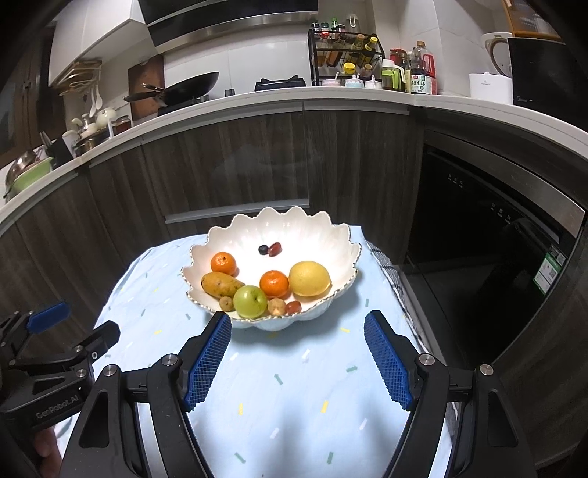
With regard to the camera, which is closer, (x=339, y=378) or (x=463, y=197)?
(x=339, y=378)

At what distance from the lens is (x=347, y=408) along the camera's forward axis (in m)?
0.206

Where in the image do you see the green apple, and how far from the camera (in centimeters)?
(251, 302), 29.6 centimeters

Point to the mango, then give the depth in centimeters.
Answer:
[221, 284], 32.3 centimeters

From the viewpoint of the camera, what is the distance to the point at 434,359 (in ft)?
0.231

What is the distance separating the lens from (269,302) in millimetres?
314

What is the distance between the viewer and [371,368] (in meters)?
0.242

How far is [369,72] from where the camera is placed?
2.330ft

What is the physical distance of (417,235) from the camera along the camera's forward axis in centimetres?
76.8

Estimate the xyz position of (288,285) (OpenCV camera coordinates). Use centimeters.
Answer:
(-1.4, 4.7, 33.9)

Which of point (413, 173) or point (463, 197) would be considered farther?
point (413, 173)

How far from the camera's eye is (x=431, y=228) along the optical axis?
657 mm

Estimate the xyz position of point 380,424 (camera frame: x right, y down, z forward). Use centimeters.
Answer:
(9.0, 18.5, 18.2)

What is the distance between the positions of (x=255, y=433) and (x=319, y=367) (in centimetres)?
11.4

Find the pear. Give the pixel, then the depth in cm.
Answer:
(309,278), 31.6 cm

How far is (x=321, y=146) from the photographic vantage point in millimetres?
666

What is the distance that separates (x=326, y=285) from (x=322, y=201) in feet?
1.682

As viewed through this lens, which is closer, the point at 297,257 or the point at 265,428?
the point at 265,428

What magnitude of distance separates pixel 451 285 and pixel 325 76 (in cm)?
95.2

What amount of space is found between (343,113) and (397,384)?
2.376 feet
